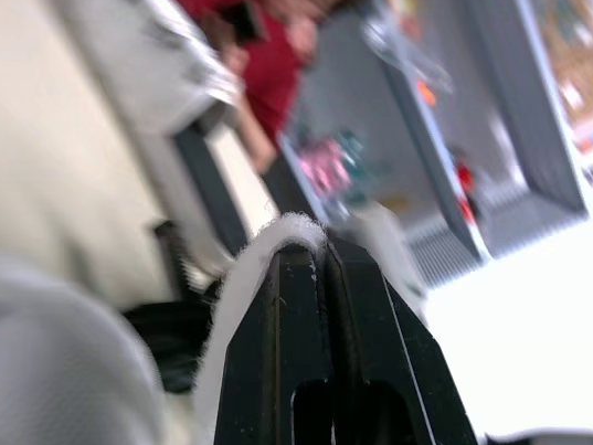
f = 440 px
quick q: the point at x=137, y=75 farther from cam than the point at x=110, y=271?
yes
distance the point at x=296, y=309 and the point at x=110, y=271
approximately 0.176 meters
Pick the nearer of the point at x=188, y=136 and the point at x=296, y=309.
the point at x=296, y=309
